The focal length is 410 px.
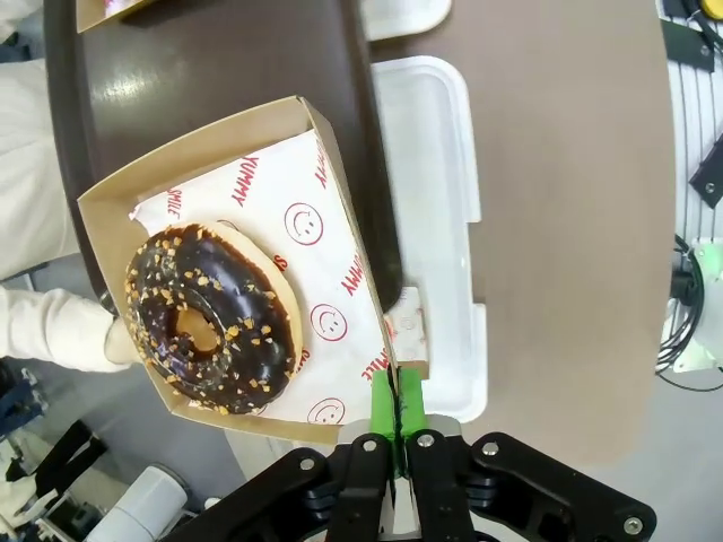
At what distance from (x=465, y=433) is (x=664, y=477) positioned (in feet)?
4.023

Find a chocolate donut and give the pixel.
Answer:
(209, 316)

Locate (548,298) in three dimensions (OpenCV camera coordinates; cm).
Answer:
(22.7, 2.7, 45.8)

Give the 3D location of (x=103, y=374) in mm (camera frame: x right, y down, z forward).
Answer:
(-1735, 664, 2344)

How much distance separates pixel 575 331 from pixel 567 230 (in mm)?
132

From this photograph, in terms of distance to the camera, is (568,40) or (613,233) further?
(613,233)

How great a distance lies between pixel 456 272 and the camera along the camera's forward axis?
1.539ft

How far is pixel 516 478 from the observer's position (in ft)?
0.288

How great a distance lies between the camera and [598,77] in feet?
1.145

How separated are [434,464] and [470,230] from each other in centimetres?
39.0

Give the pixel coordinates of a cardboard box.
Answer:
[337,168]

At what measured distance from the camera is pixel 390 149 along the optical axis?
0.436m

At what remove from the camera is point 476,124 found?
409 millimetres

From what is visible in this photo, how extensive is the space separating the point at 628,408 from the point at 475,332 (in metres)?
0.276

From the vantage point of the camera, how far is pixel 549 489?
0.266 feet

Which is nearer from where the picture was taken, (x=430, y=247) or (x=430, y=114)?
(x=430, y=114)

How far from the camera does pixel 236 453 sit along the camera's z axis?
2162mm

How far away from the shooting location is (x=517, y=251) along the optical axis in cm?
44.8

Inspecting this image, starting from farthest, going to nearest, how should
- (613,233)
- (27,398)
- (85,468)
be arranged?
1. (27,398)
2. (85,468)
3. (613,233)
